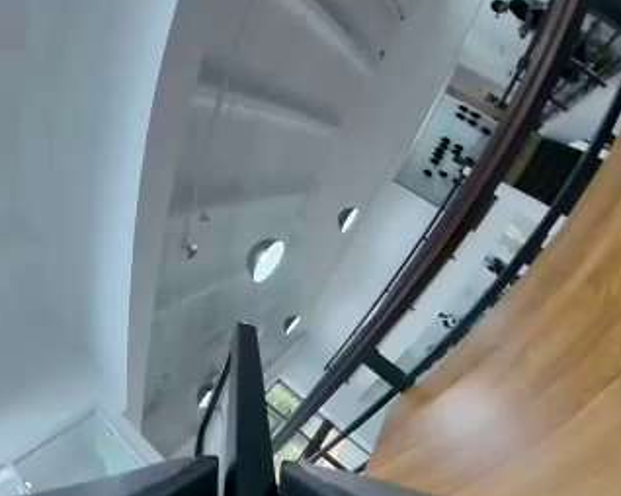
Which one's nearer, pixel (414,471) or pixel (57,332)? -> pixel (414,471)
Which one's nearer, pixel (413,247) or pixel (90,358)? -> pixel (90,358)
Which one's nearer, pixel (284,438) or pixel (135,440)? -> pixel (284,438)
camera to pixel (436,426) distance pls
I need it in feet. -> 1.6
